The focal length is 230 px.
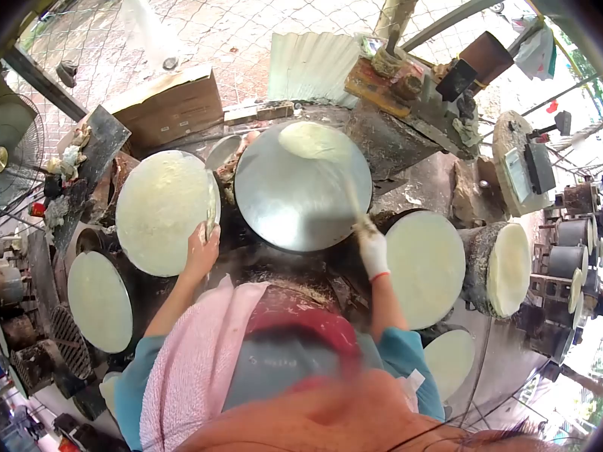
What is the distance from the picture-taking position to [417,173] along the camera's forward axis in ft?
4.836

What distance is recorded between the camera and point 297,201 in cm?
63.0

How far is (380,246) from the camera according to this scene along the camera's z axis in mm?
547

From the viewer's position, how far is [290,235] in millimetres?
633

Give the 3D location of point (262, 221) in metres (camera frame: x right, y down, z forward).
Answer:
(-0.105, -0.011, 0.630)

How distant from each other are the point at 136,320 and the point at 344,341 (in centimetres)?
71.6

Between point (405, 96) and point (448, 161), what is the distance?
1.260 metres

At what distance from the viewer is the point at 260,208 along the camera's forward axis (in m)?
0.628

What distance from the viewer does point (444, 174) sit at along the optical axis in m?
1.511

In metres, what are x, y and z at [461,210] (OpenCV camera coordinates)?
(1.111, -0.127, 1.337)

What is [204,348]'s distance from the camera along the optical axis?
0.204 metres

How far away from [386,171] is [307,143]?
1.515 feet

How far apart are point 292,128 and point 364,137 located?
306 mm

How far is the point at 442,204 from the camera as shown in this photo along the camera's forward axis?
1.478 m

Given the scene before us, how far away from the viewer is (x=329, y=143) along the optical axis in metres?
0.638

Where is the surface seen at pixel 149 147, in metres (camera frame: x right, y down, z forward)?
(-1.106, -0.593, 1.362)

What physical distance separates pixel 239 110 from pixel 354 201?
46.19 inches
